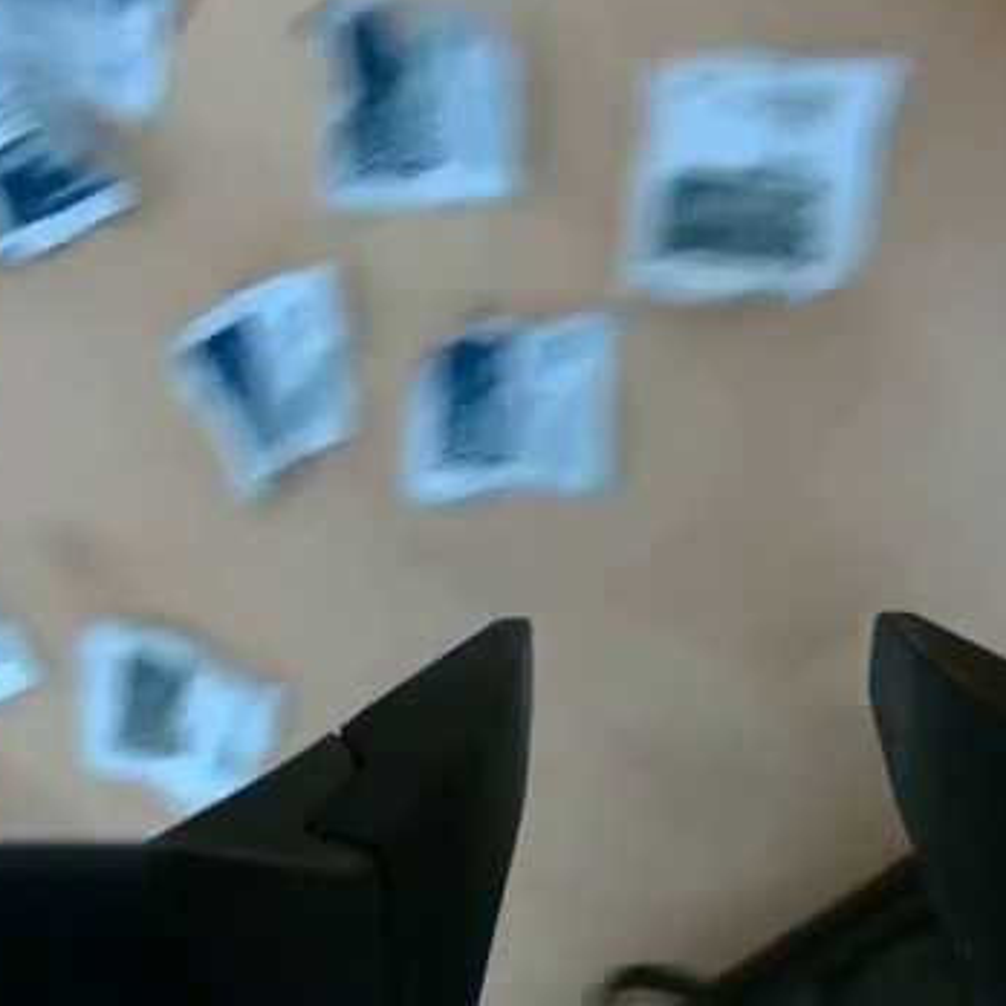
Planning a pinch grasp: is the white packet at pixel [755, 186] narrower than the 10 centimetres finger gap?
yes
